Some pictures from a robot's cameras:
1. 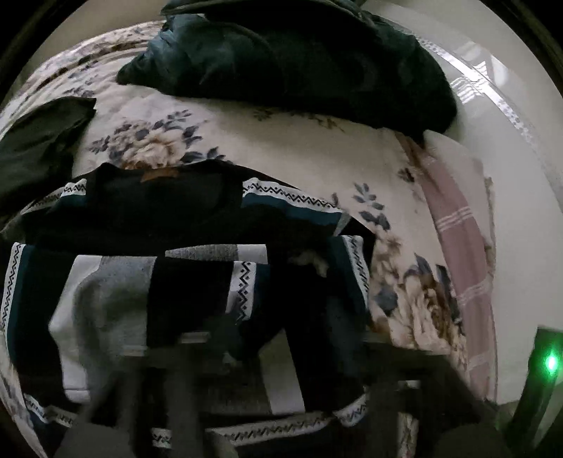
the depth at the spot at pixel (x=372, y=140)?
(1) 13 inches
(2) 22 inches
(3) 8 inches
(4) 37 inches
1
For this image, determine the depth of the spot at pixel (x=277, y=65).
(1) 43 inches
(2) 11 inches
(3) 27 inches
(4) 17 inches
2
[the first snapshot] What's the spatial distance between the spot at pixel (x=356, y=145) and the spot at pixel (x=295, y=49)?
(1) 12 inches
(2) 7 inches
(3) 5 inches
2
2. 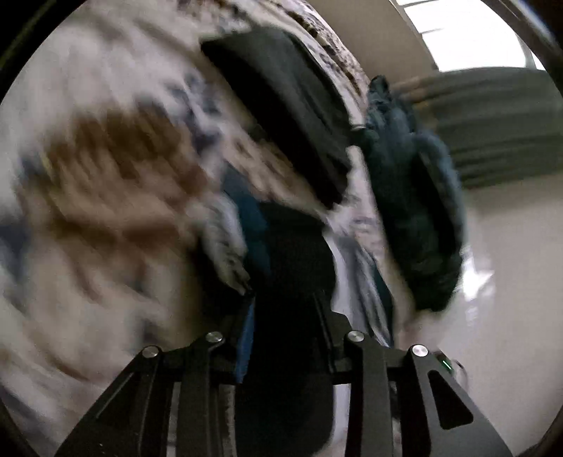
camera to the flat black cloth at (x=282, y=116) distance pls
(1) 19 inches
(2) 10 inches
2
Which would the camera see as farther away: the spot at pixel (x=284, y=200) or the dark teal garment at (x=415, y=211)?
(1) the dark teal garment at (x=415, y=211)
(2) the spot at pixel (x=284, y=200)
1
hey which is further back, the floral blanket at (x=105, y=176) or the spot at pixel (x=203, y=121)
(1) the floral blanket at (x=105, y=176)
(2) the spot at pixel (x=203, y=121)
2
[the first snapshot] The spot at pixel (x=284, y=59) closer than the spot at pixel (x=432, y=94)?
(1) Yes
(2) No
1
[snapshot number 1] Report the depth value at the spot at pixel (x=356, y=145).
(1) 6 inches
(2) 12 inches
2
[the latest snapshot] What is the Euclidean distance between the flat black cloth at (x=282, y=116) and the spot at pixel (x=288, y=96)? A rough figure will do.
1 inch
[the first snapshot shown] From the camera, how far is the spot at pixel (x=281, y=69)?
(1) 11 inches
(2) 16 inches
1
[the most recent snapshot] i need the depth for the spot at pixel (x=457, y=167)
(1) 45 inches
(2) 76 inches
1
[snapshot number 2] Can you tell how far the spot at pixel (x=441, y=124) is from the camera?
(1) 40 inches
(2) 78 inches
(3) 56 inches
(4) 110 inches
1
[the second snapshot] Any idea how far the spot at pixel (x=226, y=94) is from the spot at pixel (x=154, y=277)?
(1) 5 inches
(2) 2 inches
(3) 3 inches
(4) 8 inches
4
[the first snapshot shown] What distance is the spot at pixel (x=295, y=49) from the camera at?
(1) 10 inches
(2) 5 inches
1
